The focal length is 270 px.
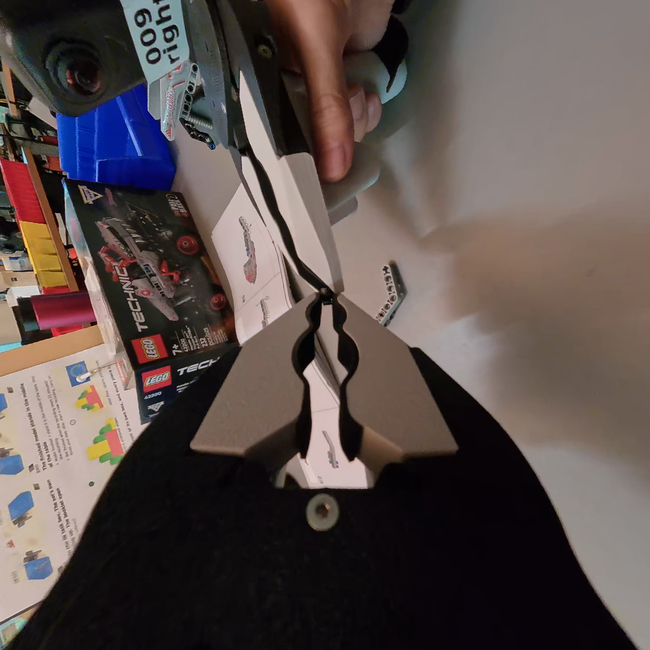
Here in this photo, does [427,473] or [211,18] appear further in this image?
[211,18]

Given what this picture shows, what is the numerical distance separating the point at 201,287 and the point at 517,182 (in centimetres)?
37.0

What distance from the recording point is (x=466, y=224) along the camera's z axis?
0.577 feet

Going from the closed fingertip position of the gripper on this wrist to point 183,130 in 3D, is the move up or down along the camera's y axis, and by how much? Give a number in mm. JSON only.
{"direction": "up", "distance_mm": 266}

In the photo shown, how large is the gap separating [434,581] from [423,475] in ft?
0.06

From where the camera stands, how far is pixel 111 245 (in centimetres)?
33.8

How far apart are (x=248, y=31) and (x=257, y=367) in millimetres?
125

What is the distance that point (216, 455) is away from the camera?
0.208ft

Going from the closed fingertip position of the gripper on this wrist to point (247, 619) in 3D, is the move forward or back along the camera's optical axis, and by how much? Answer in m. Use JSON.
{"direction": "back", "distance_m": 0.114}

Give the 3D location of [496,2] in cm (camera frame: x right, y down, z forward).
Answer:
(9.1, -17.1, 14.4)

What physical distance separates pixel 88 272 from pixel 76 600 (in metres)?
0.41

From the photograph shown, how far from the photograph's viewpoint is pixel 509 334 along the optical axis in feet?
0.57

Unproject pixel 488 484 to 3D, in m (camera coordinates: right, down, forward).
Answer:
(0.035, 0.034, 0.058)

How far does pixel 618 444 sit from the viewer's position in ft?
0.49

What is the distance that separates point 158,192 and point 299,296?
0.30 meters

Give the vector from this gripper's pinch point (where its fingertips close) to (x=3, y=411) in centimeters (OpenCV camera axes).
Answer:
(-42.5, 12.9, 20.8)

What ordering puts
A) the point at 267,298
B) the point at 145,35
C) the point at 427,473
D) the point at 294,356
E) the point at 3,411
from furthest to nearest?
the point at 3,411 > the point at 267,298 > the point at 145,35 > the point at 294,356 > the point at 427,473

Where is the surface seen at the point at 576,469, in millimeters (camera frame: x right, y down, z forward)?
(151, 86, 163)

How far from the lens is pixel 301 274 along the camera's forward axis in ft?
0.50

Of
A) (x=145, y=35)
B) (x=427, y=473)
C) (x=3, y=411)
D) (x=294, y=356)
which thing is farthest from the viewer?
(x=3, y=411)

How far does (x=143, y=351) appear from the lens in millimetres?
314

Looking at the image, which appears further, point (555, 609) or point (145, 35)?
point (145, 35)

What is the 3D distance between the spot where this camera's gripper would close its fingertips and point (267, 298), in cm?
17.8

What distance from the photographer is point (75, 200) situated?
0.33 m

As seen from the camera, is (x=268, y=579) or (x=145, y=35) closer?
(x=268, y=579)

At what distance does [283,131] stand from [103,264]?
1.065 ft

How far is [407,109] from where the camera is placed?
0.18 meters
